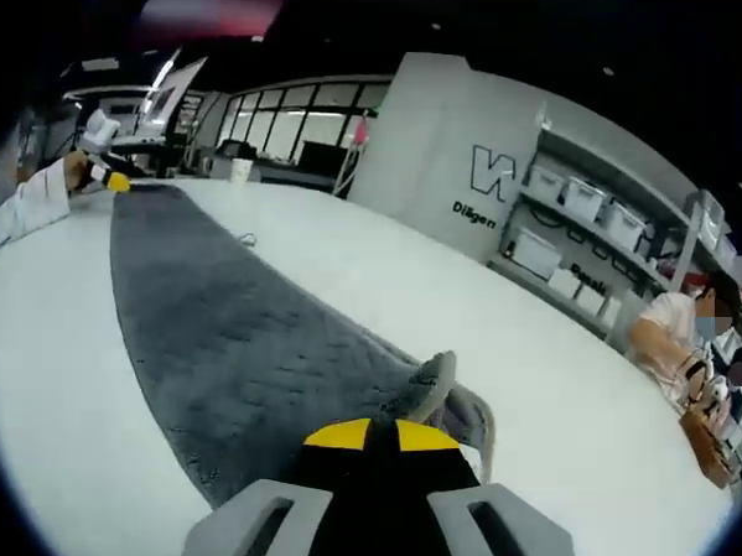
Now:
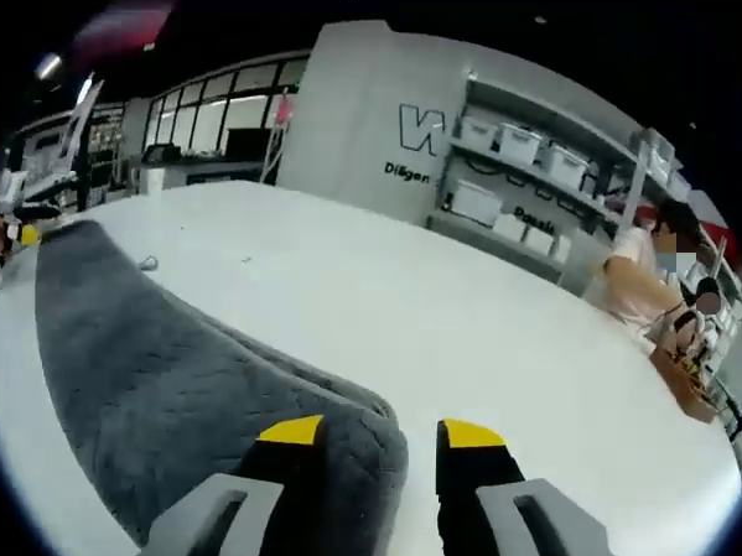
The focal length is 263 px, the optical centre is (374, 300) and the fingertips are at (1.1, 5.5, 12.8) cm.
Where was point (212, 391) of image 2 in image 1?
[333, 361]
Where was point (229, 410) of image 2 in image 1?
[354, 380]
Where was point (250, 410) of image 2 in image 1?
[375, 385]
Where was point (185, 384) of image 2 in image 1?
[304, 347]
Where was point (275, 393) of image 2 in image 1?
[396, 377]
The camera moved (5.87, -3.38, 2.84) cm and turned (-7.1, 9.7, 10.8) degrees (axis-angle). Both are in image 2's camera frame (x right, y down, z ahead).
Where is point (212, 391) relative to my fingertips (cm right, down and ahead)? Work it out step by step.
In image 1: (333, 361)
Lens distortion: too large to triangulate
Depth by eye ≈ 14.7 cm
Right of the camera ≈ -11.1 cm
Down from the camera ≈ 6.2 cm
From the fingertips = (right, down, depth) - fingertips = (-11.1, 6.2, 14.7) - (1.1, 5.5, 12.8) = (-12.2, 0.7, 1.9) cm
Between the fingers? no
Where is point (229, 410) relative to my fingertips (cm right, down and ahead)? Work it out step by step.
In image 1: (354, 380)
Lens distortion: too large to triangulate
Depth by eye ≈ 14.1 cm
Right of the camera ≈ -9.4 cm
Down from the camera ≈ 7.1 cm
From the fingertips = (right, down, depth) - fingertips = (-9.4, 7.1, 14.1) - (1.1, 5.5, 12.8) = (-10.5, 1.6, 1.3) cm
Between the fingers? no
